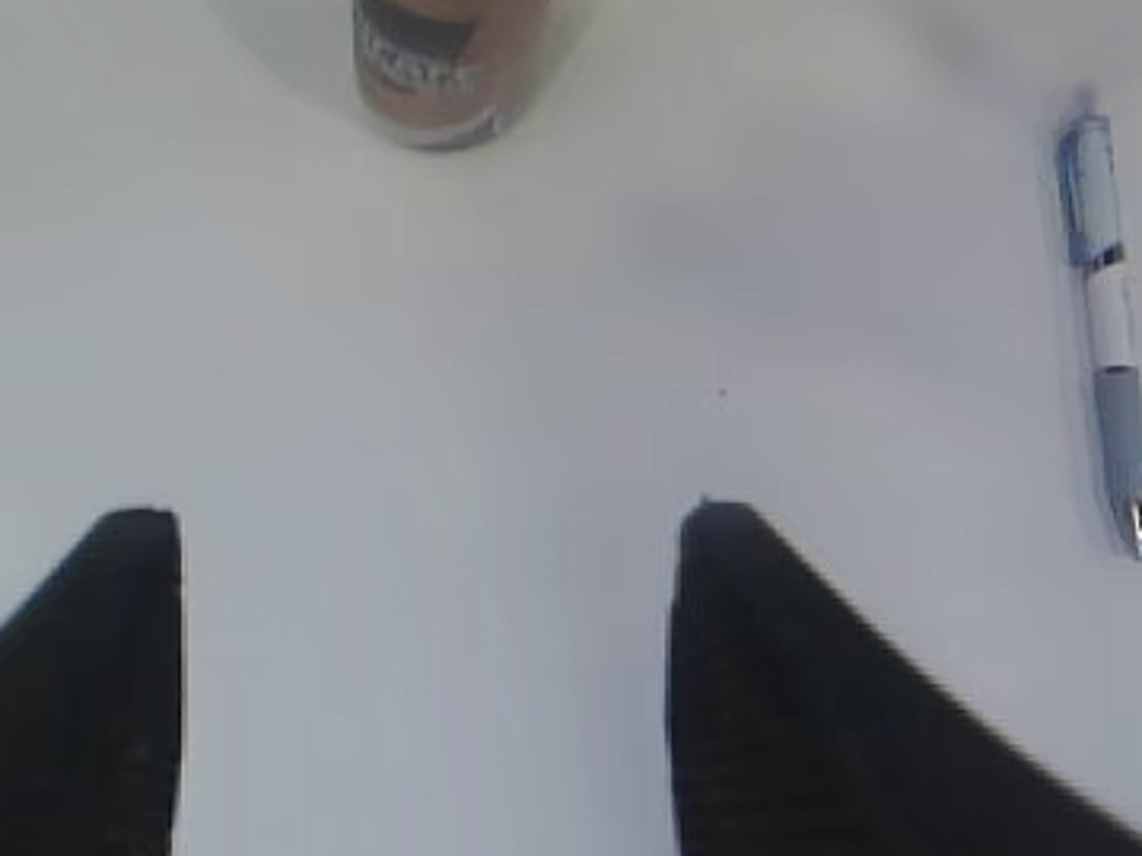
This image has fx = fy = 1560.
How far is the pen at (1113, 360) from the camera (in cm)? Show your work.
Actual span: about 13.6 cm
Opposite edges: (1081, 116), (1139, 558)
Span in the image = sqrt((1139 - 1081)^2 + (558 - 116)^2) = 446 px
Depth = focal length * actual span / span in the image = 1560 * 13.6 / 446 = 47.6 cm
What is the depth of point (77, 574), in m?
0.105
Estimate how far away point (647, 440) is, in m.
0.464
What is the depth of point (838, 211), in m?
0.492
